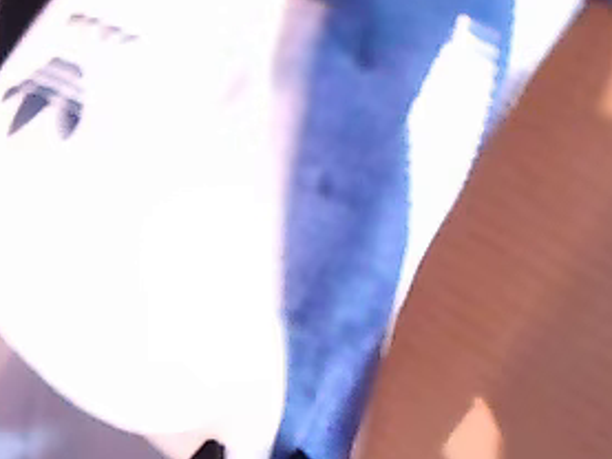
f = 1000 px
Question: Estimate the distance between the camera and pixel (573,73).
Answer: 7.4 inches

Question: Estimate how far from the lens pixel (451,369) is.
Answer: 7.8 inches

Question: Are the camera and pixel (595,151) less than 5 inches apart? Reply YES or NO.
Answer: NO

Question: Tell me the distance from the viewpoint to pixel (520,193).
Answer: 7.5 inches

Question: Could you estimate how far pixel (544,148) is from the camera?
Answer: 7.5 inches

Question: Depth estimate for pixel (462,409), please.
Answer: 7.8 inches

Question: What's the depth of pixel (513,175) in this frame?
Answer: 7.5 inches

